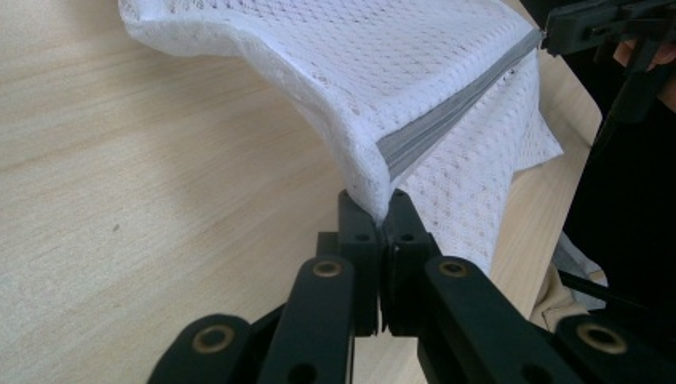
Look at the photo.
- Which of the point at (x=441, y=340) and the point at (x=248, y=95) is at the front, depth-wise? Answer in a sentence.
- The point at (x=441, y=340) is the nearer one.
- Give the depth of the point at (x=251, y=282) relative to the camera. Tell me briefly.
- Depth: 12.9 centimetres.
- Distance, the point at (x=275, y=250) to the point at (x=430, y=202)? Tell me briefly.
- Close to 8.2 centimetres.
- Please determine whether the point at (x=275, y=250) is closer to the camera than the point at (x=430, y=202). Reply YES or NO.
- YES.
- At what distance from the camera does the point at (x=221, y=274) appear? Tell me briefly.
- 12.5 centimetres.
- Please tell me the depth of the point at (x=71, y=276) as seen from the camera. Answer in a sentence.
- It's about 10.1 centimetres away.
